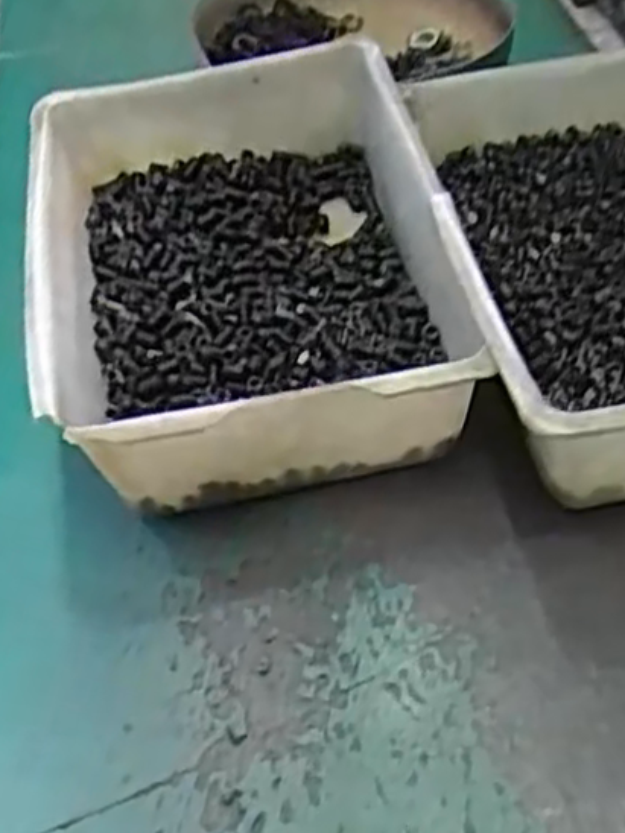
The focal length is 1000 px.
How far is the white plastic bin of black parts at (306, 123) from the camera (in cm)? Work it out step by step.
Edge pixels: (26, 365), (494, 365)
Real size ≈ 16.8 cm
Size in the image = 494 − 26 = 468 px
Distance = focal length × real size / size in the image = 1000 × 16.8 / 468 = 35.9 cm
